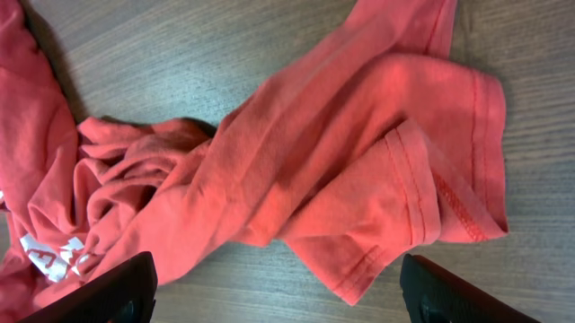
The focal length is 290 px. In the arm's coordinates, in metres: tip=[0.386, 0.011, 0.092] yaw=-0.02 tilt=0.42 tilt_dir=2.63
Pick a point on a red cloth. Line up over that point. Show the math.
Red cloth: at (348, 167)
Where the gripper would land: (328, 203)
Offset right in the picture ~ 0.008 m
Offset up in the picture ~ 0.019 m
Picture right, in the arm's axes = (cos(yaw), sin(yaw)) = (cos(-0.02), sin(-0.02)) = (1.000, -0.020)
Picture up, in the arm's axes = (-sin(yaw), cos(yaw)) = (0.020, 1.000)
Move = offset right * picture right + offset up * picture up = 0.008 * (1.000, -0.020) + 0.019 * (0.020, 1.000) = (0.008, 0.019) m
Target = tip + move = (0.386, 0.011) + (0.008, 0.019) = (0.394, 0.030) m
Length of the move = sqrt(0.008**2 + 0.019**2) = 0.021 m
Lined up before the move (within 0.02 m)? 0.021 >= 0.02, so no
